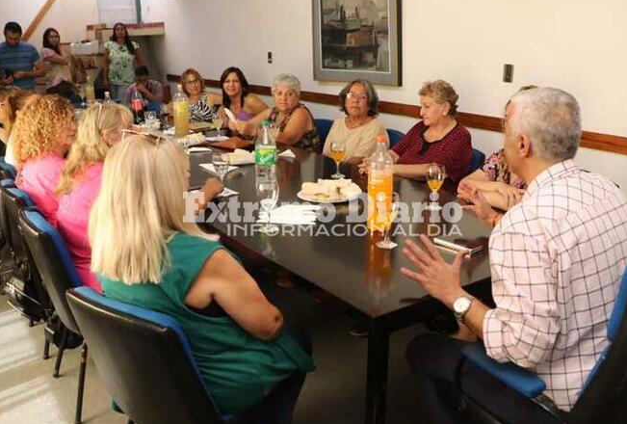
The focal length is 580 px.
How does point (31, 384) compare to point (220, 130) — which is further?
point (220, 130)

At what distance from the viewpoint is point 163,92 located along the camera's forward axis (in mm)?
6669

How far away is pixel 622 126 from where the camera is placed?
2.81 m

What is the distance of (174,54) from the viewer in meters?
7.24

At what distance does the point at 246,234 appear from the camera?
6.26ft

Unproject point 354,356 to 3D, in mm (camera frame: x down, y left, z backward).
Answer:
(659, -190, -2628)

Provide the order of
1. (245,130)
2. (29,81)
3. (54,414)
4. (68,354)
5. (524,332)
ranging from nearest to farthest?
(524,332) → (54,414) → (68,354) → (245,130) → (29,81)

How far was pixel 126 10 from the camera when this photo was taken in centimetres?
786

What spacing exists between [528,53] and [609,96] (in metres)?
0.53

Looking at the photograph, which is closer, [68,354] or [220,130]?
[68,354]

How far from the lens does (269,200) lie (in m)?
2.12

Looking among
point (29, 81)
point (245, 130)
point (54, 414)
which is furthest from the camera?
point (29, 81)

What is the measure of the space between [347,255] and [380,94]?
108 inches

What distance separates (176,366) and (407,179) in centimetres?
163

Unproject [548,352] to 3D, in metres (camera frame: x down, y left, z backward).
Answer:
(0.32, -0.53, -1.30)

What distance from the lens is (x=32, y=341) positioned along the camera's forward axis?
2861mm

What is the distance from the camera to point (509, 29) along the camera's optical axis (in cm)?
323

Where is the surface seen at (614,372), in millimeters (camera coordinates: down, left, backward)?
(324, -608, -1149)

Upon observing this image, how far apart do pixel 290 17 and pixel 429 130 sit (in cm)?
249

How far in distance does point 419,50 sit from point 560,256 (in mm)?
2850

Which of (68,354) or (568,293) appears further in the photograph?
(68,354)

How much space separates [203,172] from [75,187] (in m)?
0.71

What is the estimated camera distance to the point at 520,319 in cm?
129
